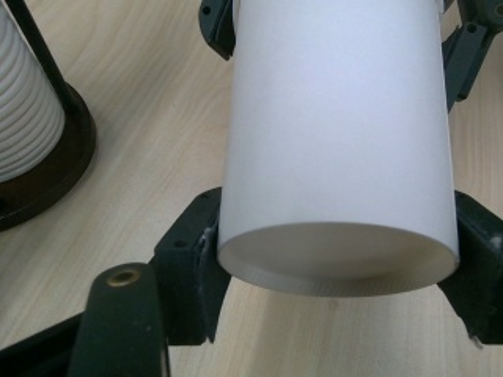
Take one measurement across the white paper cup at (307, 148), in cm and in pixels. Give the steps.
Real size ≈ 4.8 cm
Edge pixels: (228, 148), (450, 148)
Size in the image = 450 - 228 = 222 px
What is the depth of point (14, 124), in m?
0.15
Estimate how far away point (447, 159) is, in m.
0.07
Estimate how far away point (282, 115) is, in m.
0.07
